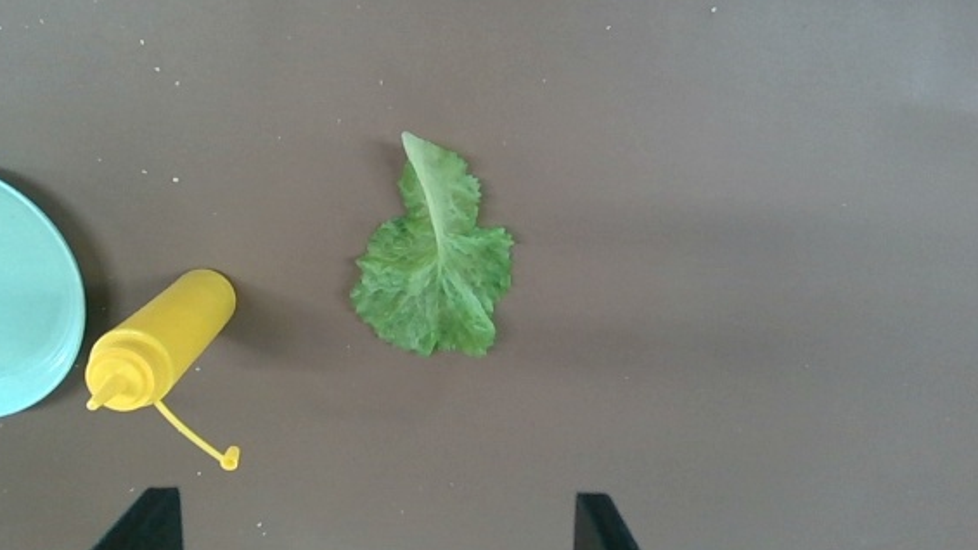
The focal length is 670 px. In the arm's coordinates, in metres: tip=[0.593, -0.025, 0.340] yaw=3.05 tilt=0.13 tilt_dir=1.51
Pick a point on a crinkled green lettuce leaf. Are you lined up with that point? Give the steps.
Crinkled green lettuce leaf: pixel (435, 262)
Spot straight below the gripper: (406, 236)
Error right in the picture ≈ 0.021 m
Error up in the picture ≈ -0.016 m
Picture right, in the arm's axes = (cos(yaw), sin(yaw)) = (cos(3.05), sin(3.05)) = (-0.996, 0.091)
Picture up, in the arm's axes = (-sin(yaw), cos(yaw)) = (-0.091, -0.996)
Move = error right · picture right + error up · picture up = 0.021 · (-0.996, 0.091) + (-0.016) · (-0.091, -0.996) = (-0.019, 0.018) m
Target = tip + move = (0.593, -0.025) + (-0.019, 0.018) = (0.574, -0.007) m
Distance to move = √((-0.019)² + 0.018²) = 0.026 m
Lined up (within 0.02 m)? 0.026 ≥ 0.02, so no
